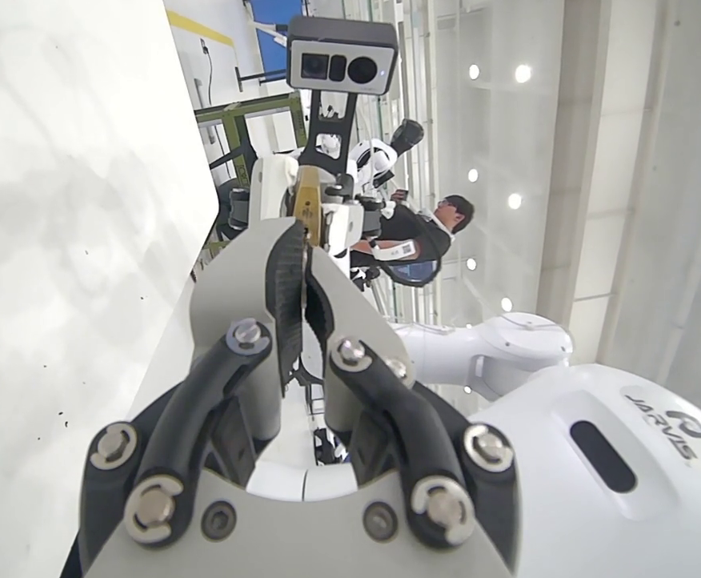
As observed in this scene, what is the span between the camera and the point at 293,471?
419 millimetres

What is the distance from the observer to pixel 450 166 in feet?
18.461

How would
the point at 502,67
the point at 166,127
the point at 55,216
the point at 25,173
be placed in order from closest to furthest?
the point at 25,173 < the point at 55,216 < the point at 166,127 < the point at 502,67

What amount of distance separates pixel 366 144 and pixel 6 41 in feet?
8.678

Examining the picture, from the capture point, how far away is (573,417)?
1.251 feet

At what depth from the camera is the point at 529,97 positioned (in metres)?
4.101

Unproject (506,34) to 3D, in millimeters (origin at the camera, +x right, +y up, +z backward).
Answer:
(1772, 2837, -4137)

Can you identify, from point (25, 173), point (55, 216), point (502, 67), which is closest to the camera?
point (25, 173)

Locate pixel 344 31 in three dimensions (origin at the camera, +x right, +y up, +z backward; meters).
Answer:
(-0.003, 0.164, -0.228)

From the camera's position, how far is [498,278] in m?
5.538

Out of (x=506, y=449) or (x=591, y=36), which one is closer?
(x=506, y=449)

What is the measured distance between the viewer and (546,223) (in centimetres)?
438.0

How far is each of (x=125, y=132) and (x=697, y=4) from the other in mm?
3787

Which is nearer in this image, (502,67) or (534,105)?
(534,105)

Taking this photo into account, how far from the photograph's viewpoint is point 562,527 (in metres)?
0.315

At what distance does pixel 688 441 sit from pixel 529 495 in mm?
135

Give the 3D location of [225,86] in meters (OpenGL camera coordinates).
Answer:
(-1.229, 2.004, -3.503)

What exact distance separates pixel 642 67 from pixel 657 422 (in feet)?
12.422

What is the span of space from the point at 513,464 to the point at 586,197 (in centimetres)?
418.1

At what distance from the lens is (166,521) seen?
0.190ft

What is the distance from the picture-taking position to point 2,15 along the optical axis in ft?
0.690

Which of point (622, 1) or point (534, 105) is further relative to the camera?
point (534, 105)

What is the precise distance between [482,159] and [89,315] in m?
5.575
